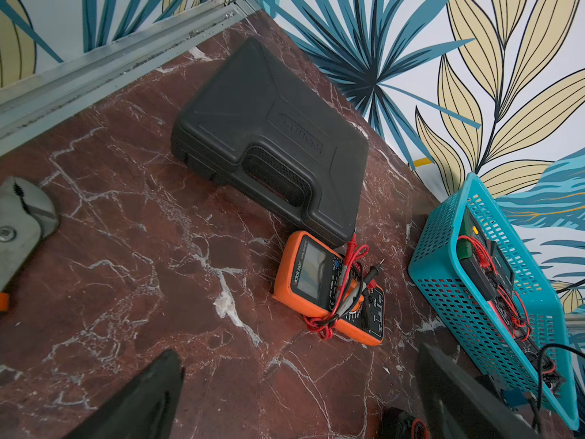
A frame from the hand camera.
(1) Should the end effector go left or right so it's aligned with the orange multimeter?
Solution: right
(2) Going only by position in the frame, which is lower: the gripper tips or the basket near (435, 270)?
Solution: the gripper tips
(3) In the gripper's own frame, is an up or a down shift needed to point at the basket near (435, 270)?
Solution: down
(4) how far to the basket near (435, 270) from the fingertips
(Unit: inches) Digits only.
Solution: 14.2
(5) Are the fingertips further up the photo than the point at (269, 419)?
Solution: yes
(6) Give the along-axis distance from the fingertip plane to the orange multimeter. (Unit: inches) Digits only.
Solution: 6.0
